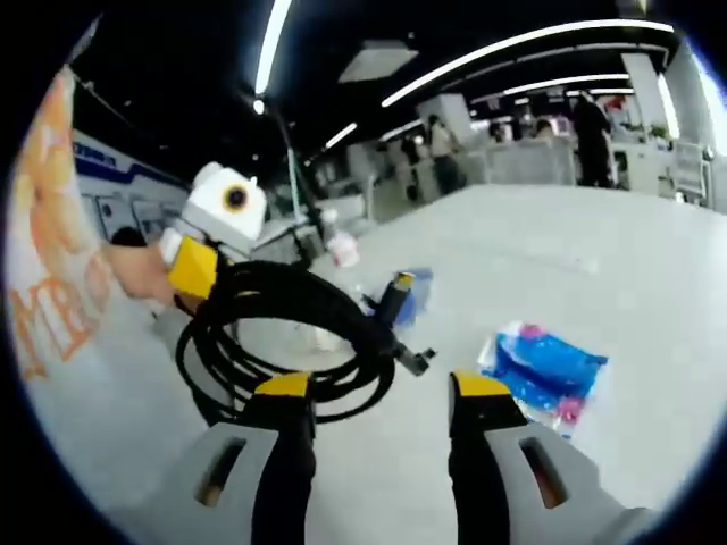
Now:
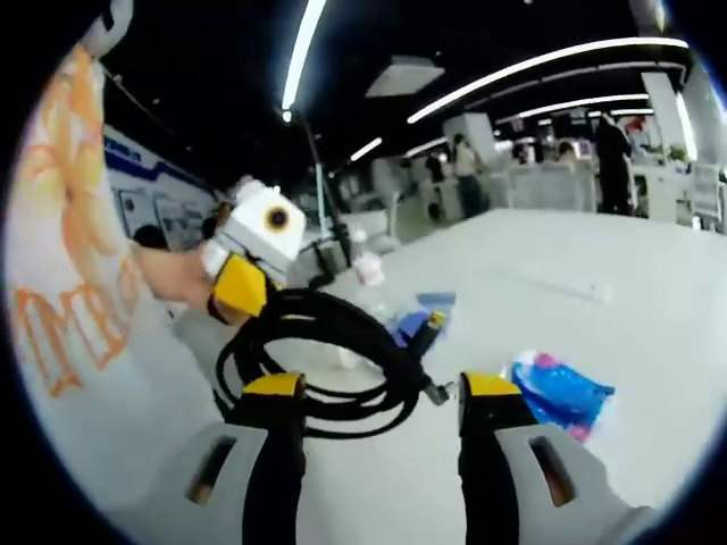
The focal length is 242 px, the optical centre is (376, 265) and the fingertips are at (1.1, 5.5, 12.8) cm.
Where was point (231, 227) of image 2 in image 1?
[188, 212]
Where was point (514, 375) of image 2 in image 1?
[498, 347]
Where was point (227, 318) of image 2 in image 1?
[191, 309]
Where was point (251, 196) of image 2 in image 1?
[208, 178]
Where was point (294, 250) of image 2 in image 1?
[255, 230]
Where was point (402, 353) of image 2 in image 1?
[370, 322]
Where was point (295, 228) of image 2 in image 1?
[255, 207]
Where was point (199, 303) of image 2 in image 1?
[166, 296]
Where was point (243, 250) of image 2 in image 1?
[202, 234]
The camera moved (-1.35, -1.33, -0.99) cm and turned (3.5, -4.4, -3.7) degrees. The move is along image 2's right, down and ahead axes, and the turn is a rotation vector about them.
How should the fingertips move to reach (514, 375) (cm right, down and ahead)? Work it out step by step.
In image 1: (498, 347)
Lens distortion: too large to triangulate
Estimated depth ~ 22.0 cm
Right of the camera ~ 15.5 cm
Down from the camera ~ 12.4 cm
From the fingertips = (right, down, depth) - fingertips = (15.5, 12.4, 22.0) - (1.1, 5.5, 12.8) = (14.4, 6.9, 9.2) cm
If I closed now, would that point be between the fingertips? no
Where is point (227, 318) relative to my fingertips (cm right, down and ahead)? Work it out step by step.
In image 1: (191, 309)
Lens distortion: too large to triangulate
Estimated depth ~ 20.6 cm
Right of the camera ~ -15.1 cm
Down from the camera ~ 5.4 cm
From the fingertips = (right, down, depth) - fingertips = (-15.1, 5.4, 20.6) - (1.1, 5.5, 12.8) = (-16.2, -0.1, 7.8) cm
If I closed now, would that point be between the fingertips? no
